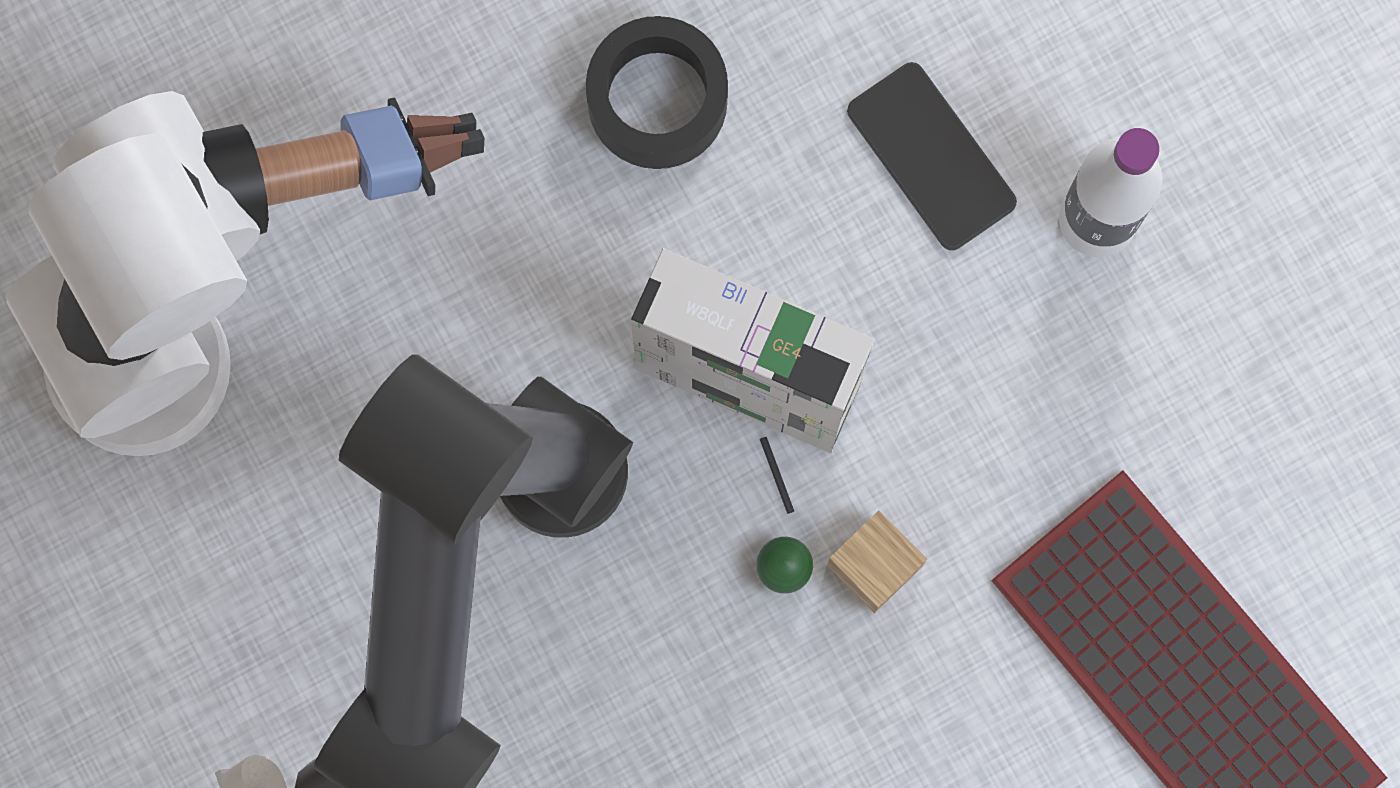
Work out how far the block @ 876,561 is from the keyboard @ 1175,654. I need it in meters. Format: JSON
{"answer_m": 0.24}
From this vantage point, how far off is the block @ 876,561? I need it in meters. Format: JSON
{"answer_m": 2.44}
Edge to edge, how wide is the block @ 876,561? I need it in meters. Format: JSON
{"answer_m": 0.06}
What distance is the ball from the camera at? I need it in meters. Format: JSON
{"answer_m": 2.45}
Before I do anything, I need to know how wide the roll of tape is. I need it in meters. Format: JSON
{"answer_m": 0.11}
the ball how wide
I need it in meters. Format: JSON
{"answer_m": 0.04}
